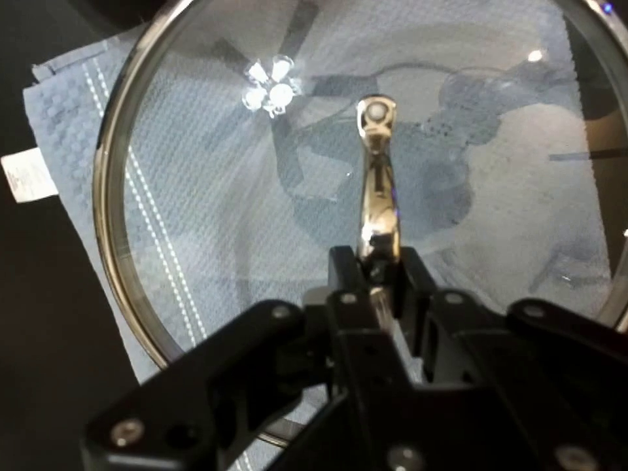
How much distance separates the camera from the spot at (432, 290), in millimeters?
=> I'd estimate 141 mm.
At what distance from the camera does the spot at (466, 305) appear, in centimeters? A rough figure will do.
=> Somewhere near 13 cm.
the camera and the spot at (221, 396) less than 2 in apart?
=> Nope
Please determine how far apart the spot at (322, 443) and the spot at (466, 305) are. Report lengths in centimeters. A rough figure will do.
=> The distance is about 6 cm.
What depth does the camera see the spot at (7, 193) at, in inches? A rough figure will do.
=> Depth: 13 in.
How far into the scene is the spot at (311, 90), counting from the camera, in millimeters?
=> Its depth is about 247 mm.
